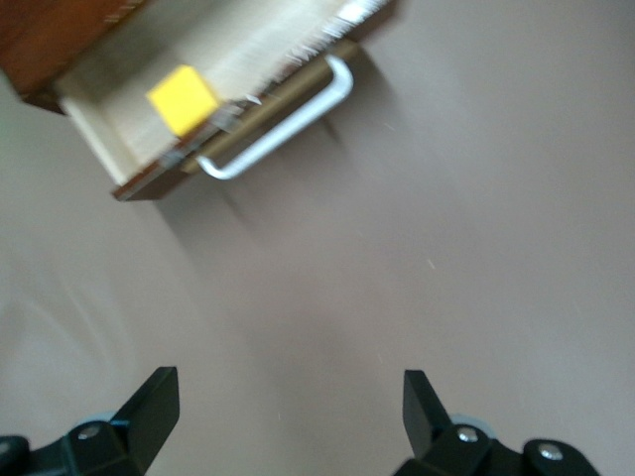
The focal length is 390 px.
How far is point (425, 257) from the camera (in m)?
0.512
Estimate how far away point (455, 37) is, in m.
0.487
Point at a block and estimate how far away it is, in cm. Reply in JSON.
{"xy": [182, 97], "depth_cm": 36.0}
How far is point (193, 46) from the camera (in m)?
0.403
